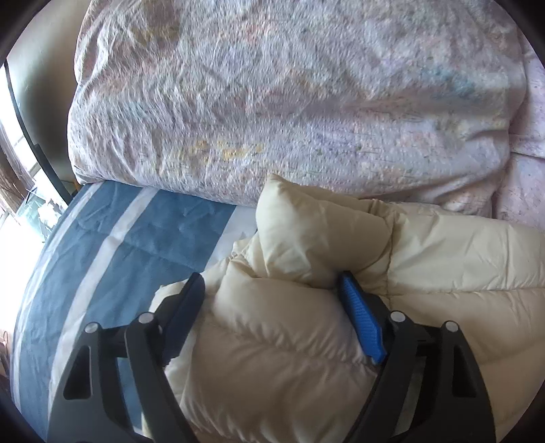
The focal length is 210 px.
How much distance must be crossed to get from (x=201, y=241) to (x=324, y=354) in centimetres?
13.6

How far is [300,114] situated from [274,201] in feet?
0.277

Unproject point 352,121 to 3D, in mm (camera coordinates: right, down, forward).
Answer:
(60, -75, 135)

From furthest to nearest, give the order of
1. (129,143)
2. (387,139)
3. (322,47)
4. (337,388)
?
(129,143), (387,139), (322,47), (337,388)

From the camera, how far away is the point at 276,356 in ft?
0.246

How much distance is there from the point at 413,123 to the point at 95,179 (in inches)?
15.37

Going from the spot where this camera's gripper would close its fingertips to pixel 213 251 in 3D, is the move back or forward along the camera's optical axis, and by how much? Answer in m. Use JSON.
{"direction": "forward", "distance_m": 0.037}

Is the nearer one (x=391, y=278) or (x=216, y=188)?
(x=391, y=278)

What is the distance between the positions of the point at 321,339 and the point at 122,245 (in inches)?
7.76

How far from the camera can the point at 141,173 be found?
17.9cm

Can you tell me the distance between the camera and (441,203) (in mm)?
137

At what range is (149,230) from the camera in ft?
0.598

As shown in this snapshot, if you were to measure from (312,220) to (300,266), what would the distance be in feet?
0.077

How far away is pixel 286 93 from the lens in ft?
0.422

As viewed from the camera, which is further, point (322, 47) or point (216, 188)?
point (216, 188)

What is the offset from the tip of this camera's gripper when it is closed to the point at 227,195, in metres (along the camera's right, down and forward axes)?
(-0.038, -0.058, 0.044)

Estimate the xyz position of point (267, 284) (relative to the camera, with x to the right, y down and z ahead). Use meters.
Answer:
(-0.002, 0.030, 0.098)

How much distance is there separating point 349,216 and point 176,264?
0.455 feet

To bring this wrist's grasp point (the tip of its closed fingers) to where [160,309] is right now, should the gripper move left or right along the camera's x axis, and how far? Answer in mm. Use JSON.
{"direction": "left", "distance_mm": 47}

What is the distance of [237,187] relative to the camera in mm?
164

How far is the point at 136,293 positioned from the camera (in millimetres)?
142

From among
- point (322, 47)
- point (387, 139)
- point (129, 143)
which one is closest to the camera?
point (322, 47)

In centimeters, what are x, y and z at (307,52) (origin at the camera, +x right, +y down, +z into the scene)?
(2.4, -11.5, 10.6)

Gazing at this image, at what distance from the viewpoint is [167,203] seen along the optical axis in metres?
0.204

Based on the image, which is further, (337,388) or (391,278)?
(391,278)

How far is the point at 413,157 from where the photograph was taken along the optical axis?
0.124 metres

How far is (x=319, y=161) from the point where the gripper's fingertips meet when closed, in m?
0.087
